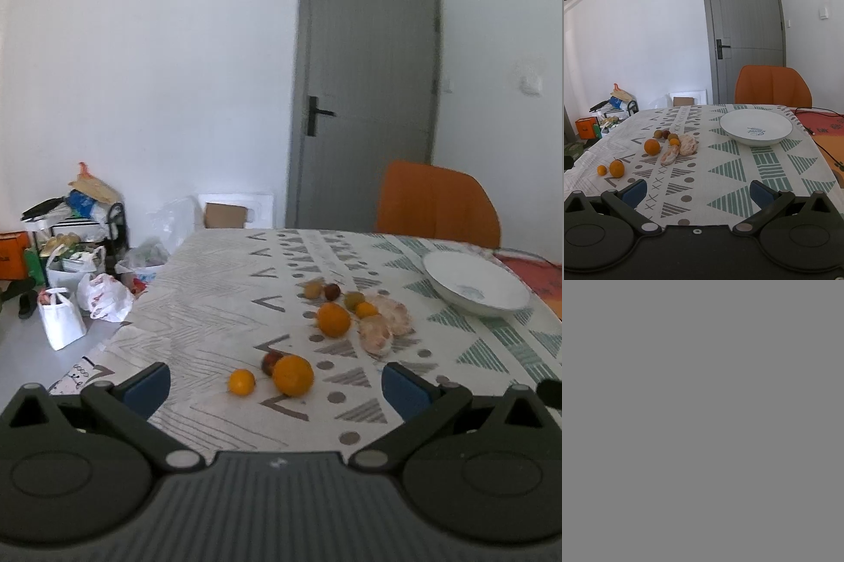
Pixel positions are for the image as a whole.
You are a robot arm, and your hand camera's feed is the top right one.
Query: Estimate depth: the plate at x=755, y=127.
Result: 48.0 centimeters
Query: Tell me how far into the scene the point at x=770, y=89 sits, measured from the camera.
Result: 88.4 centimeters
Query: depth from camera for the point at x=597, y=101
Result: 206.5 centimeters
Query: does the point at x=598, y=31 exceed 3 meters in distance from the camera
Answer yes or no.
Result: no
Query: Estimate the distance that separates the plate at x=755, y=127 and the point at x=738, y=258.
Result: 47.1 centimeters
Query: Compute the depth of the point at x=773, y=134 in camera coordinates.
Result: 42.2 centimeters
